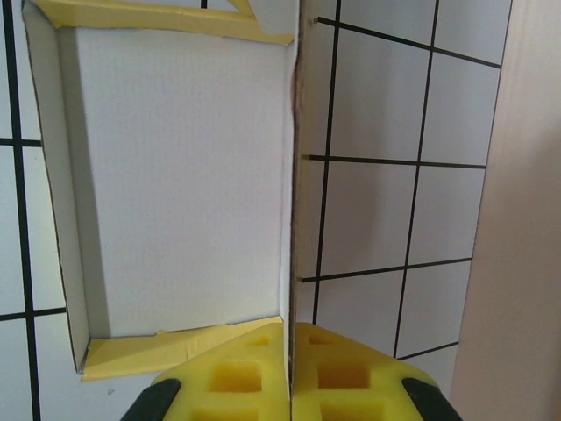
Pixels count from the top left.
Looking through the camera, point (232, 345) is about 7.7 cm away.
Looking through the camera, the box near (175, 175) is about 22.4 cm away.
Looking through the camera, point (323, 105) is about 26.5 cm away.
